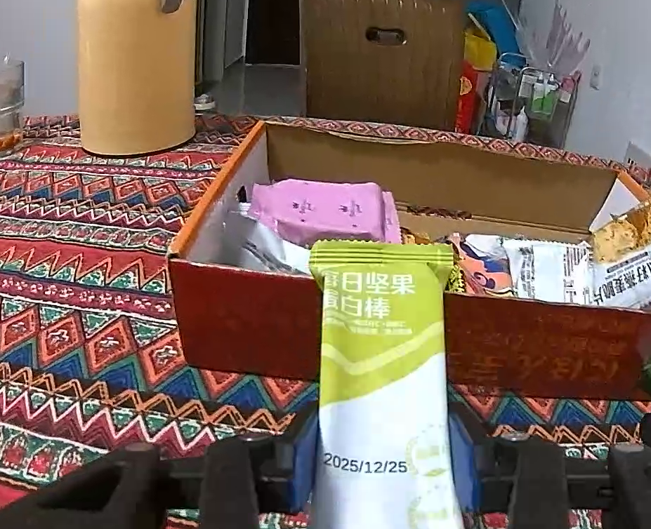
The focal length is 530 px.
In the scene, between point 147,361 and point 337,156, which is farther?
point 337,156

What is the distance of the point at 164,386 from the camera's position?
0.866ft

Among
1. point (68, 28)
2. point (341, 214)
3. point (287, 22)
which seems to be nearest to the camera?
point (341, 214)

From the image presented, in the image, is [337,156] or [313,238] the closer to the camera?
[313,238]

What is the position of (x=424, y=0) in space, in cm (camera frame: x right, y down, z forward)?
(21.3, -61.4, 109.0)

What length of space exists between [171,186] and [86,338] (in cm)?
21.5

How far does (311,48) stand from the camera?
1061mm

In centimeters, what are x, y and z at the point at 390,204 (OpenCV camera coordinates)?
(4.0, -3.7, 32.0)

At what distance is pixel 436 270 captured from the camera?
0.576ft

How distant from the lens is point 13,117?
534 millimetres

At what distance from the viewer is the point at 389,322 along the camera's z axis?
0.526ft

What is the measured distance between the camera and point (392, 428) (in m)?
0.13

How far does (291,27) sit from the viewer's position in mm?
4409

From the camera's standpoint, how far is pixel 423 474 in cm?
12.2

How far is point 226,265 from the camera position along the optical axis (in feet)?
0.83

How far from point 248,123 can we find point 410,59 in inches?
24.29

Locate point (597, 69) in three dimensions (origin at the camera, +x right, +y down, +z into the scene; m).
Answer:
(0.982, -0.736, 1.654)

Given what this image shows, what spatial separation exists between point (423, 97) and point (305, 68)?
27.7 centimetres

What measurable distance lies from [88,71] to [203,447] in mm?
440

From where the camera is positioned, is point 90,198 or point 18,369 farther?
point 90,198

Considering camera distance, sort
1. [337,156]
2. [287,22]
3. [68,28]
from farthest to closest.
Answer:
[287,22]
[68,28]
[337,156]

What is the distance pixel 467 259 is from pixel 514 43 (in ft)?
8.11

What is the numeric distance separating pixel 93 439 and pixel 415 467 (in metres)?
0.18
